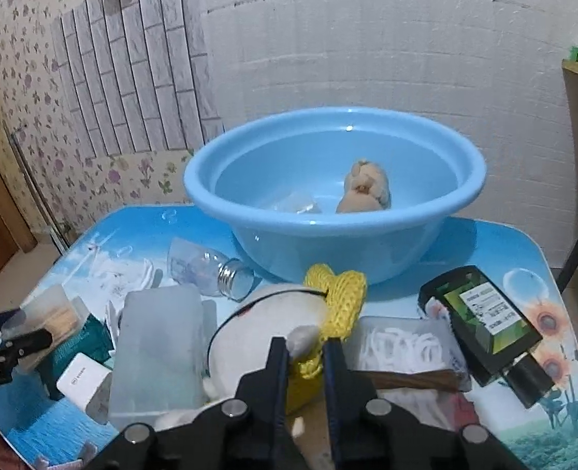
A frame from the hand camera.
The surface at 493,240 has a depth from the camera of 0.28m.
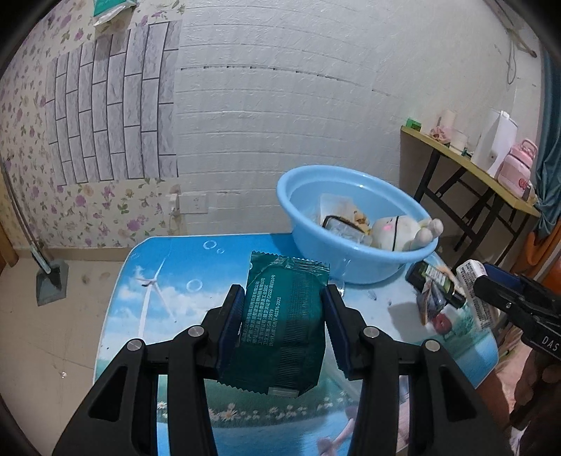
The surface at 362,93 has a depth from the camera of 0.63m.
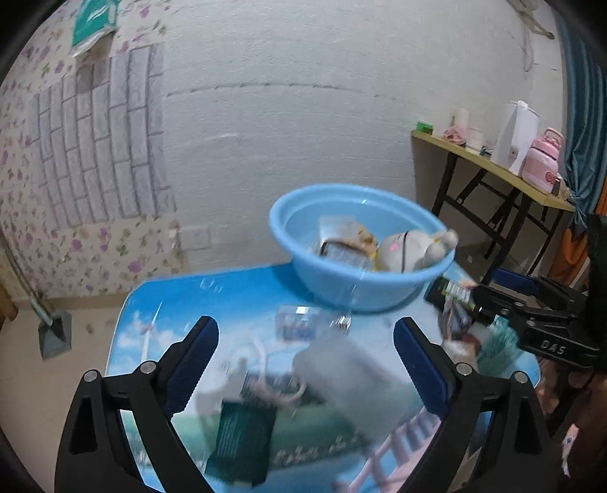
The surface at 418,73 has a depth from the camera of 0.61m.
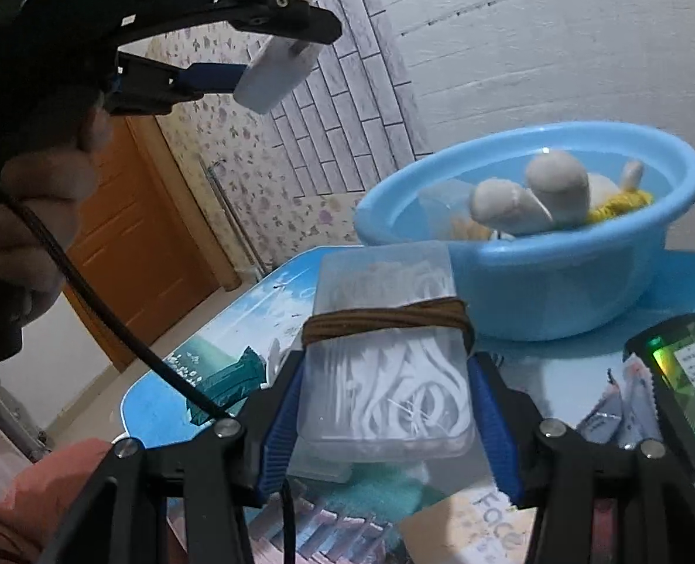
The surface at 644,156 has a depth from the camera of 0.20m.
